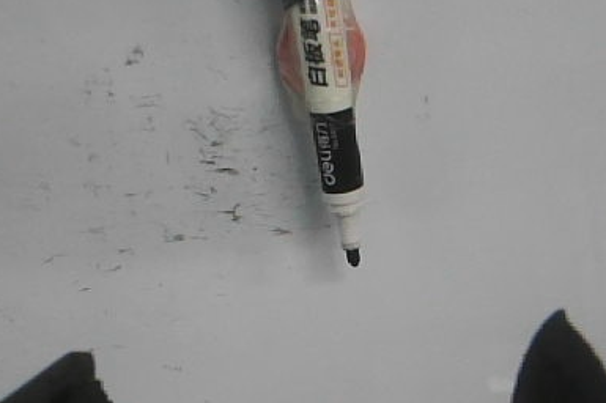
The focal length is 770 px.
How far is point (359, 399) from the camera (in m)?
0.319
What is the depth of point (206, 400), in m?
0.316
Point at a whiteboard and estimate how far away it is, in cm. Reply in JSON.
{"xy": [68, 159], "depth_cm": 27.4}
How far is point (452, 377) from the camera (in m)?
0.316
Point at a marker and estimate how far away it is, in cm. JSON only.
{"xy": [320, 48], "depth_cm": 23.6}
